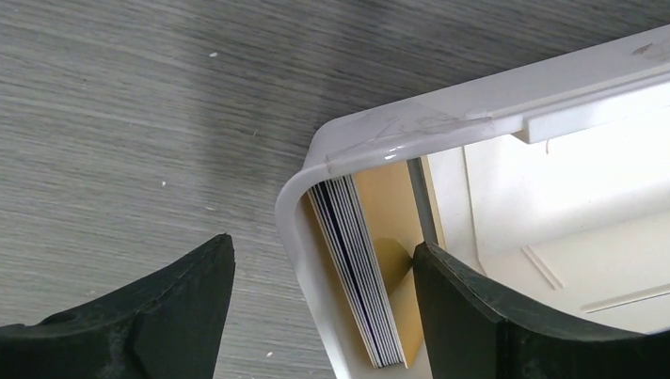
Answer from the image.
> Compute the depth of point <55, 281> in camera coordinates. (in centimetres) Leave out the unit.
18.8
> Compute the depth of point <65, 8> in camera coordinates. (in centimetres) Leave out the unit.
14.1
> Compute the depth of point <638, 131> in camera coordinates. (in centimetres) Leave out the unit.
17.4
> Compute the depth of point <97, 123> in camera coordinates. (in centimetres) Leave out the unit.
15.8
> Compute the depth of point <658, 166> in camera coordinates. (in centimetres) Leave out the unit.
18.1
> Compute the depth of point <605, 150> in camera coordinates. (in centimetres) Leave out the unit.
17.7
